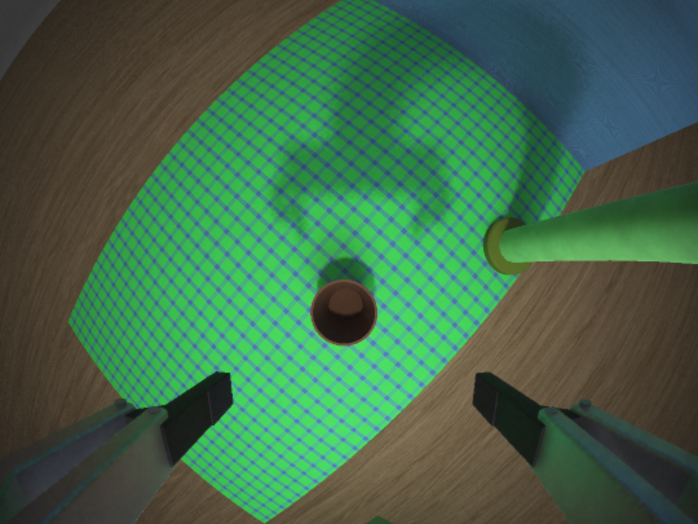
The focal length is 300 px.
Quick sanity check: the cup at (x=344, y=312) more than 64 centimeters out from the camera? no
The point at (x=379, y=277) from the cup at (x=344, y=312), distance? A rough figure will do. approximately 7 centimeters
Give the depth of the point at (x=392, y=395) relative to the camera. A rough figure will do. approximately 43 centimeters
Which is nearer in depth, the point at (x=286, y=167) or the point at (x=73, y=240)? the point at (x=286, y=167)
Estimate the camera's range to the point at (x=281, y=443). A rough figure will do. approximately 43 centimeters
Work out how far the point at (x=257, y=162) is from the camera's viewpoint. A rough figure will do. approximately 45 centimeters
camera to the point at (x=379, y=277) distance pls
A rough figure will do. approximately 44 centimeters
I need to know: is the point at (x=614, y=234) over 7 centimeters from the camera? yes
